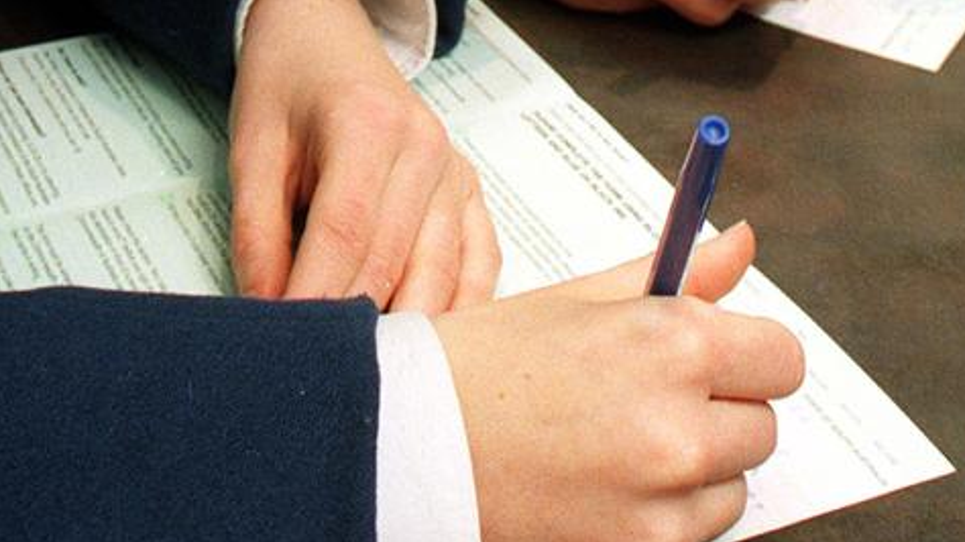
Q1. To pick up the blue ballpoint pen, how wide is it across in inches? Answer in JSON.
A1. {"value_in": 0.4}

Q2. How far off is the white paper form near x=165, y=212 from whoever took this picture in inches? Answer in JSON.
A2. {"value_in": 29.0}

